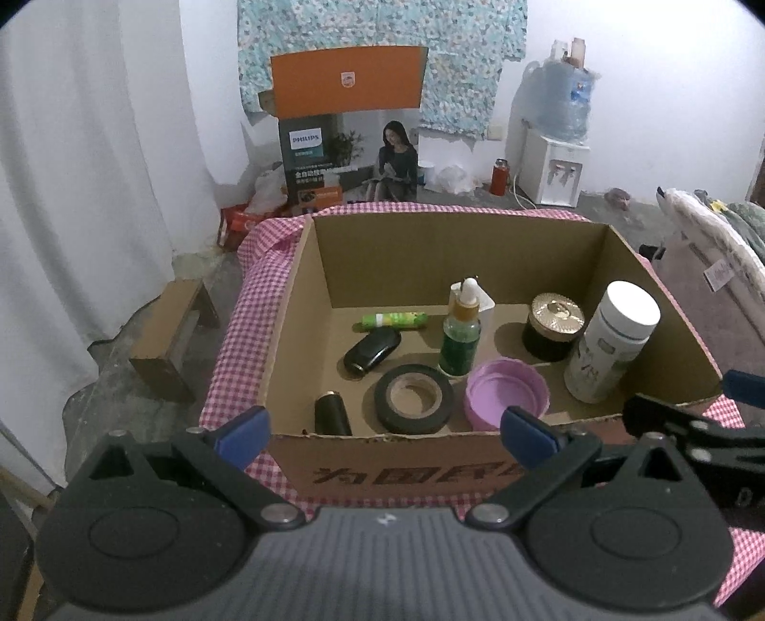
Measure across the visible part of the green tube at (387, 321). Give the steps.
True size ≈ 6.9 cm
Endpoints: (358, 322), (428, 320)
Size in pixels = √((428 − 358)² + (322 − 320)²) = 70 px
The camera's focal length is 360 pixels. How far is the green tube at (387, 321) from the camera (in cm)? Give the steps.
Distance = focal length × true size ÷ size in pixels = 360 × 6.9 ÷ 70 = 35.5 cm
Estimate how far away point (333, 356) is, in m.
0.340
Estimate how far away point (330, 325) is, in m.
0.366
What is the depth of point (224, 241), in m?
1.270
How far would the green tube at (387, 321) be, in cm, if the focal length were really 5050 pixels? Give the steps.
Distance = focal length × true size ÷ size in pixels = 5050 × 6.9 ÷ 70 = 497.8 cm
